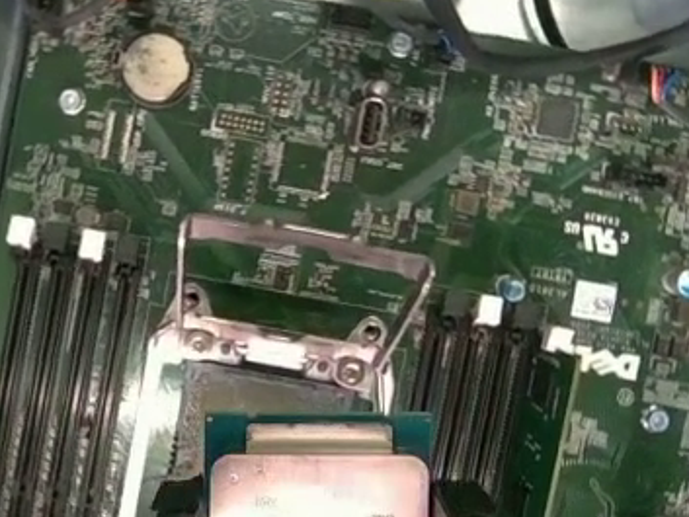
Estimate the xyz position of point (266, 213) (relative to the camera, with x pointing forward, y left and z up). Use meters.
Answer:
(0.238, 0.024, 0.014)

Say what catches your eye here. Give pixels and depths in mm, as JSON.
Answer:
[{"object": "socket", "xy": [241, 391], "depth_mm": 235}]

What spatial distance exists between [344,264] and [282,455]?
10.3 cm

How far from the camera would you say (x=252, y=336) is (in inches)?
9.16

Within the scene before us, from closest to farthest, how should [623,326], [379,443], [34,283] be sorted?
1. [379,443]
2. [34,283]
3. [623,326]

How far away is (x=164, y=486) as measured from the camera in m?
0.145

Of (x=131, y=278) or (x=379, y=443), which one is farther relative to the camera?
(x=131, y=278)

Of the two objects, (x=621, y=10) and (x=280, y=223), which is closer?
(x=280, y=223)

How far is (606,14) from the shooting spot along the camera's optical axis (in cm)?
25.7

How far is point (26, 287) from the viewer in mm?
227

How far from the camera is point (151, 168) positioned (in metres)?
0.233

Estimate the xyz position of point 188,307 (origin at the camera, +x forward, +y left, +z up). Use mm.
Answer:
(236, 48, -15)

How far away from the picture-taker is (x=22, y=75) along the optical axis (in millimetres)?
229

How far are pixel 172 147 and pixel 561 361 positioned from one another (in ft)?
0.427

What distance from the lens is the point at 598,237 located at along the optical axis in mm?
250

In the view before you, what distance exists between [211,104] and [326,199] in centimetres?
4.6

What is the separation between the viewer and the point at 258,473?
0.472 ft

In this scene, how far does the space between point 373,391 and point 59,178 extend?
11.7 cm
